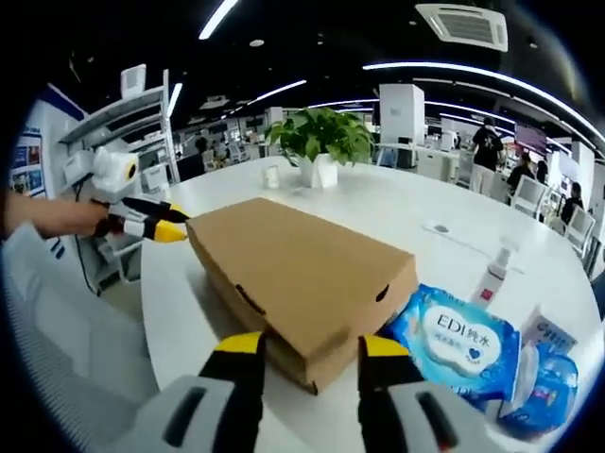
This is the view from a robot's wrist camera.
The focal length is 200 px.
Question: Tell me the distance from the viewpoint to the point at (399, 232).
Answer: About 0.408 meters.

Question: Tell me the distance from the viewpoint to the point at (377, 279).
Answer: About 0.143 meters.

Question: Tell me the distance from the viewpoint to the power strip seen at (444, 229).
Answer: About 0.410 meters.

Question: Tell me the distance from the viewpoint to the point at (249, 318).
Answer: About 0.142 meters.

